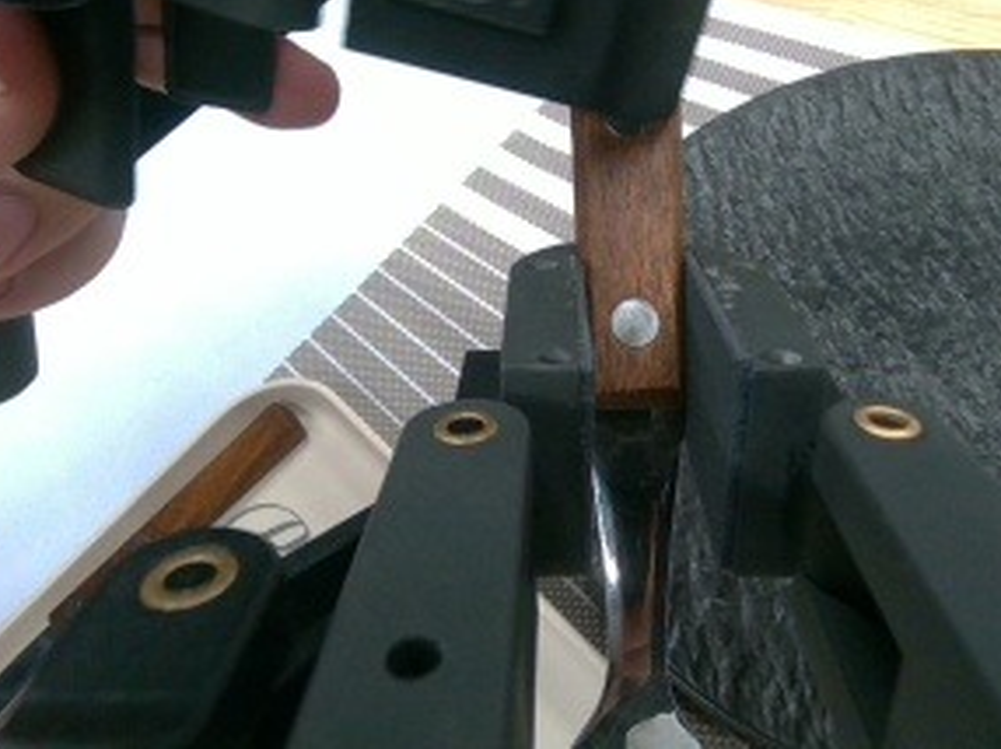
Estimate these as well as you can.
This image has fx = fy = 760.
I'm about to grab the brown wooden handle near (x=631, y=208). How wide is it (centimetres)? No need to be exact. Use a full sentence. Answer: To grasp the brown wooden handle near (x=631, y=208), the gripper must open about 1 cm.
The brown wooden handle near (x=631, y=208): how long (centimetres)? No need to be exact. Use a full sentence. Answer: Based on the photo, the length of the brown wooden handle near (x=631, y=208) is estimated at 3 cm.
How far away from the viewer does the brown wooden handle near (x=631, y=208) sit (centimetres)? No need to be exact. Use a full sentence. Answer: In camera coordinates, the brown wooden handle near (x=631, y=208) has a depth of 9 cm.
